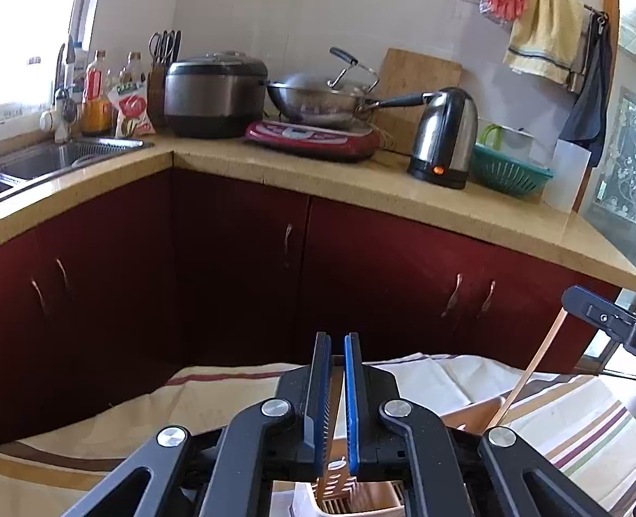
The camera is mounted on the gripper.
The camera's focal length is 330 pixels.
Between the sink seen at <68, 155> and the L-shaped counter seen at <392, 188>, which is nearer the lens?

The L-shaped counter is closest.

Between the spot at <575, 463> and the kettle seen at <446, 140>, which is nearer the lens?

The spot at <575, 463> is closest.

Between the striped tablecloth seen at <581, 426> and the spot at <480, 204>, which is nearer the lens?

The striped tablecloth seen at <581, 426> is closest.

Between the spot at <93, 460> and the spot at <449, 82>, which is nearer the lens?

The spot at <93, 460> is closest.

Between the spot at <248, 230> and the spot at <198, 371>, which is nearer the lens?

The spot at <198, 371> is closest.

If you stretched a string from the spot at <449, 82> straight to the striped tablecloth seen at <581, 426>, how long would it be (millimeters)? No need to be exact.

Close to 1016 mm.

